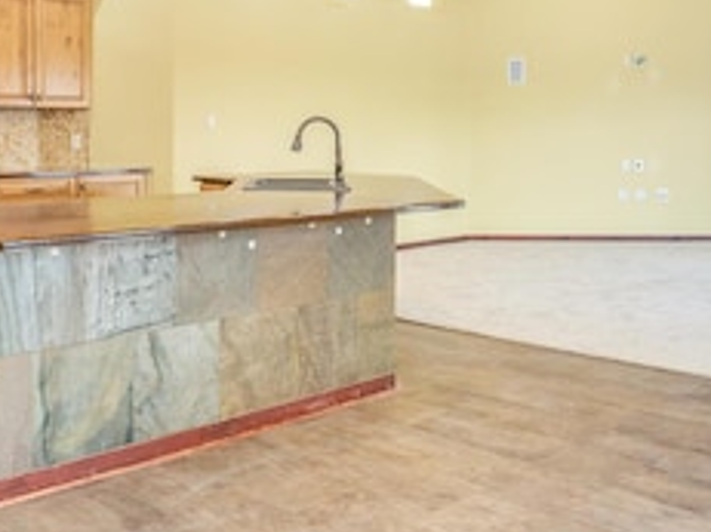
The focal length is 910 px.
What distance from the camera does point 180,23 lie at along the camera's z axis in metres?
7.46

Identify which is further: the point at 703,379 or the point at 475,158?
the point at 475,158

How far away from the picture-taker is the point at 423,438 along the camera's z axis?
154 inches

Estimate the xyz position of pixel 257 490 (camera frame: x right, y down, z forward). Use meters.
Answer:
(-0.37, 0.79, 3.35)

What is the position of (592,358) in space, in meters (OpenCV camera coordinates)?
(1.28, 0.47, 5.21)

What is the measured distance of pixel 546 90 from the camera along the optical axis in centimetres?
976

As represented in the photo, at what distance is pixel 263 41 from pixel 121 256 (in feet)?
16.5

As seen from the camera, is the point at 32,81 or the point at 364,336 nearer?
the point at 364,336

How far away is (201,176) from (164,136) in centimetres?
72

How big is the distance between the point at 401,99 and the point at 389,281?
4875 millimetres

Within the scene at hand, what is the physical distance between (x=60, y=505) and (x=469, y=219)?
7.14 metres

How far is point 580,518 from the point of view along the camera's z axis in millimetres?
3205

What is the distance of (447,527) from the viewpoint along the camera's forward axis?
3.10 metres

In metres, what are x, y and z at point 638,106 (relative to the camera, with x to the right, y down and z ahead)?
(2.99, -1.75, 9.85)

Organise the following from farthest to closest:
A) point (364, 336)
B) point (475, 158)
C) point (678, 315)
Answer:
1. point (475, 158)
2. point (678, 315)
3. point (364, 336)

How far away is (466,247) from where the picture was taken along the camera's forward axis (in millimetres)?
9328

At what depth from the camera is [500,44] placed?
31.6ft

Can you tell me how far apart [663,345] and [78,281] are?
359cm

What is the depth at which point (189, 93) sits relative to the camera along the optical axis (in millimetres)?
7567

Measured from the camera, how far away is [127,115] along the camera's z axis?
24.3 ft

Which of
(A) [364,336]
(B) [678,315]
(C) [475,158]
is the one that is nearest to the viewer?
(A) [364,336]

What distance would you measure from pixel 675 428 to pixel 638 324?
6.63ft
